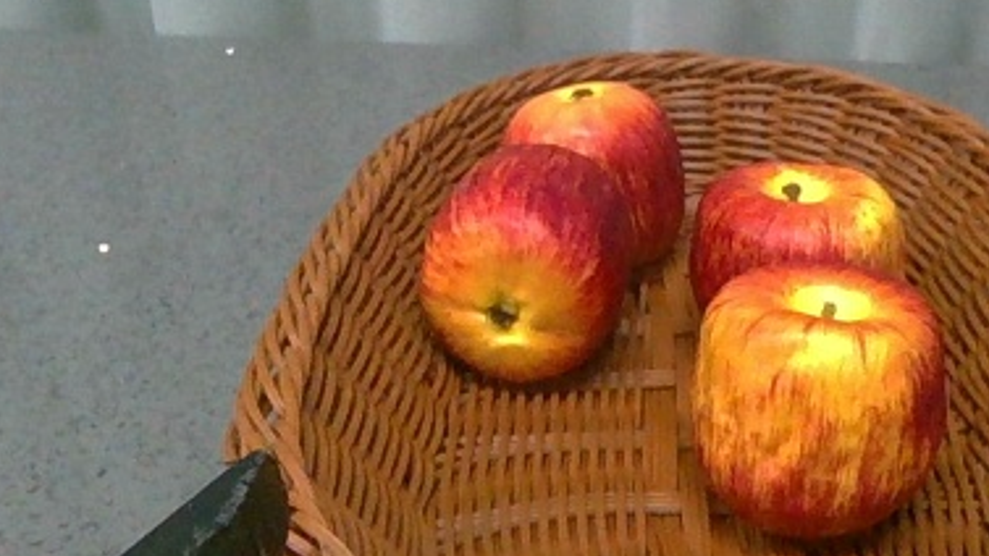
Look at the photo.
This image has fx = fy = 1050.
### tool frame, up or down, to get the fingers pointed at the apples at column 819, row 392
down

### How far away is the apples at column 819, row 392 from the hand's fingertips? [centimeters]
15.4

